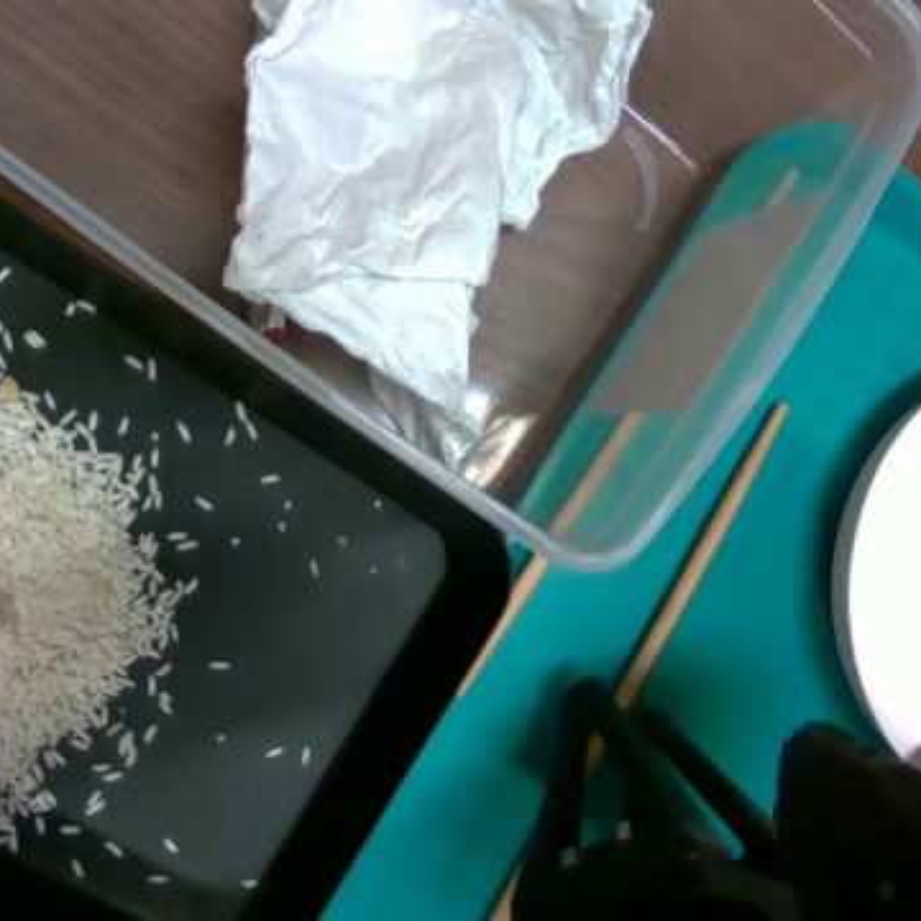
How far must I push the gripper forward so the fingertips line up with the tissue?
0.202 m
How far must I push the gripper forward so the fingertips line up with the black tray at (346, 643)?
0.162 m
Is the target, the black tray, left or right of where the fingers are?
Left
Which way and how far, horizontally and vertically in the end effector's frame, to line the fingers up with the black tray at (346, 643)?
0.015 m left, 0.113 m down
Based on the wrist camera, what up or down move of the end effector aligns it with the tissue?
0.060 m up
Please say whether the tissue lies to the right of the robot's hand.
Yes
